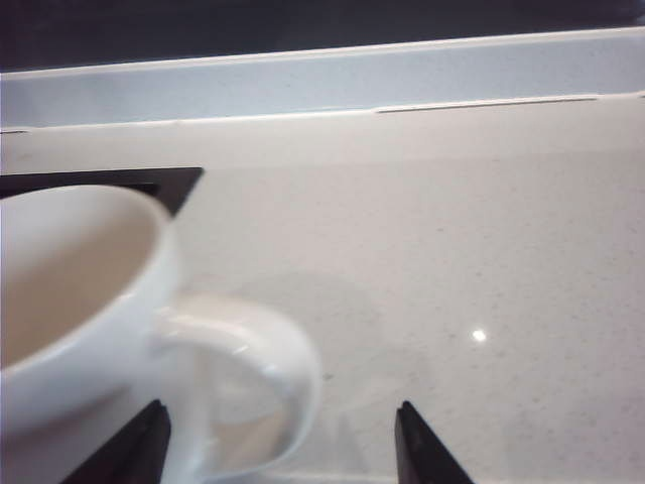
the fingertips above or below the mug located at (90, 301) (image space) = Below.
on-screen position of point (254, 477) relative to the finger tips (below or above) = Below.
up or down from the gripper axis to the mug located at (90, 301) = Down.
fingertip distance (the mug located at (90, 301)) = 10cm.
